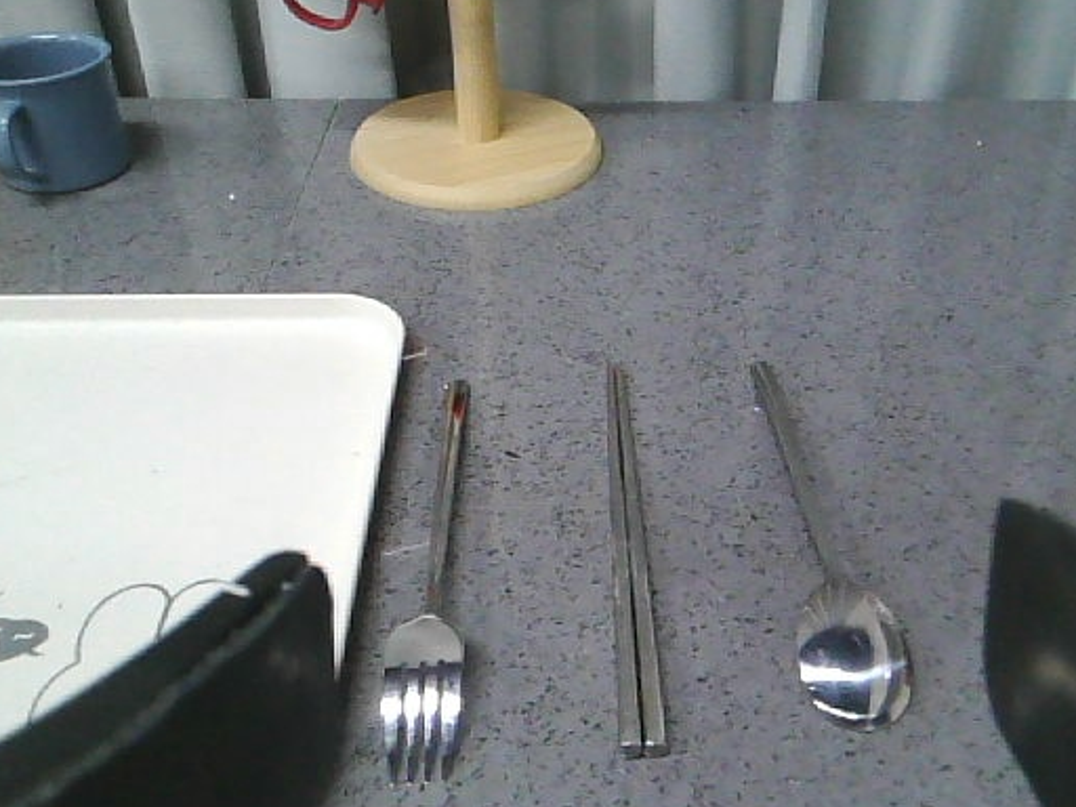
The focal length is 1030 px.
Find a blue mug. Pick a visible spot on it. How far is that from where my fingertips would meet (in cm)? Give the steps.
Where the fingertips would meet: pixel (674, 619), depth ≈ 11.7 cm
Blue mug: pixel (53, 127), depth ≈ 54.8 cm
Ahead = object depth - fingertip depth = 54.8 - 11.7 = 43.1 cm
Right of the fingertips ≈ -31.5 cm
Down from the fingertips ≈ -14.1 cm
Distance = √(ahead² + right² + down²) = √(43.1² + (-31.5)² + (-14.1)²) = 55.2 cm
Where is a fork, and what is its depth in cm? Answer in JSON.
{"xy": [423, 654], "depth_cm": 32.5}
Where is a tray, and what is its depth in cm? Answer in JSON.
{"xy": [175, 438], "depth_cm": 41.3}
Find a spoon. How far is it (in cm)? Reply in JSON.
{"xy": [852, 644], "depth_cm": 34.1}
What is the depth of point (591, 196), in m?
0.597
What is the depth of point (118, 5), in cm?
66.7
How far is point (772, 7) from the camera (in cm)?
70.6
